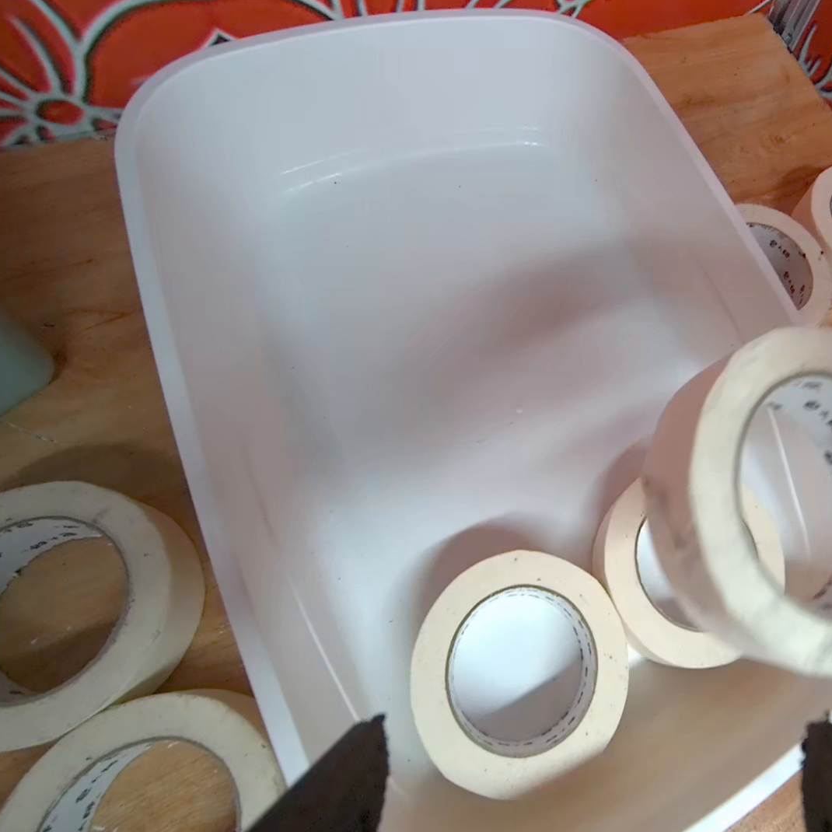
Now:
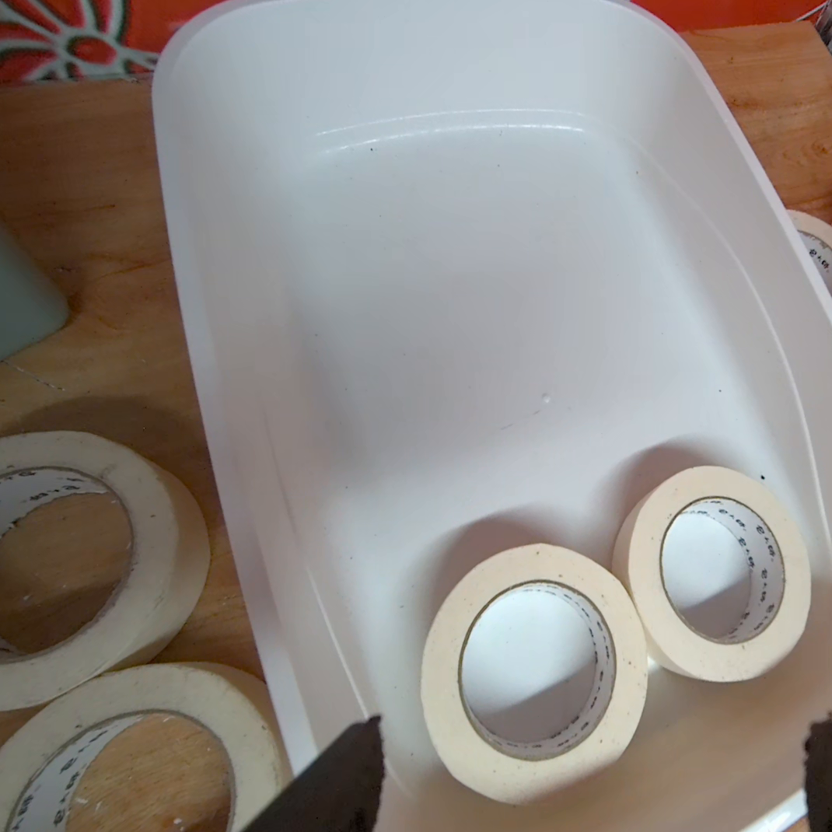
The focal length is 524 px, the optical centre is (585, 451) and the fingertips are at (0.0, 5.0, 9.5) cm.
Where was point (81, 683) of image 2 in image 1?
[89, 718]
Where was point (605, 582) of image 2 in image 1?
[583, 582]
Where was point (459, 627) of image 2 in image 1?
[444, 635]
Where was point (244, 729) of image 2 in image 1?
[245, 749]
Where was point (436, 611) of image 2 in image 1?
[422, 622]
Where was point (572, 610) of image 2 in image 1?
[555, 611]
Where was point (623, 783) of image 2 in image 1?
[610, 772]
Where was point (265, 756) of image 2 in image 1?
[266, 773]
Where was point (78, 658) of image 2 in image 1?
[84, 694]
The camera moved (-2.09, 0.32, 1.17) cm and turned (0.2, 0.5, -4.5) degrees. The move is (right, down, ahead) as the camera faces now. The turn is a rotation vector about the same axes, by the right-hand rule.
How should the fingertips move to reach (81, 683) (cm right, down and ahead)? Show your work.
In image 1: (89, 718)
Lens distortion: small
Without the rotation = (89, 718) rotated by (-0.2, -0.5, 4.5) degrees = (60, 682)
Parallax in x = 60 − 81 = -21 px
Pixels from centre = 60 − 585 = -525 px
Depth = (focal length × move right − pixels from centre × move ahead) / parallax = (524 × (-2.09) − (-525) × 1.17) / (-21) = (-1095.16 − (-614.25)) / (-21) = -480.91 / (-21) = 22.9 cm
Right of the camera ≈ -22.2 cm
Down from the camera ≈ 9.6 cm
Offset = (right, down, depth) − fingertips = (-22.2, 9.6, 22.9) − (0.0, 5.0, 9.5) = (-22.2, 4.6, 13.4) cm
Would the fingertips close on that exact spot? no
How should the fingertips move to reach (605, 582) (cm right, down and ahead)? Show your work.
In image 1: (583, 582)
Lens distortion: small
Without the rotation = (583, 582) rotated by (-0.2, -0.5, 4.5) degrees = (568, 583)
Parallax in x = 568 − 605 = -37 px
Pixels from centre = 568 − 585 = -17 px
Depth = (focal length × move right − pixels from centre × move ahead) / parallax = (524 × (-2.09) − (-17) × 1.17) / (-37) = (-1095.16 − (-19.89)) / (-37) = -1075.27 / (-37) = 29.1 cm
Right of the camera ≈ 1.1 cm
Down from the camera ≈ 6.8 cm
Offset = (right, down, depth) − fingertips = (1.1, 6.8, 29.1) − (0.0, 5.0, 9.5) = (1.1, 1.8, 19.6) cm
Would the fingertips close on that exact spot? no
